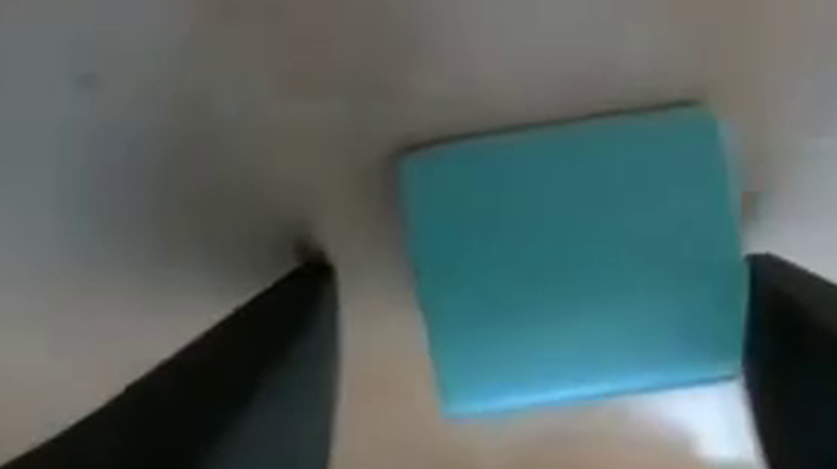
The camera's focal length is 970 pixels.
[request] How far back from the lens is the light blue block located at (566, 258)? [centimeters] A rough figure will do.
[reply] 9 cm.
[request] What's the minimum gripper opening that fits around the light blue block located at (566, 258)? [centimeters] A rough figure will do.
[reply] 3 cm.
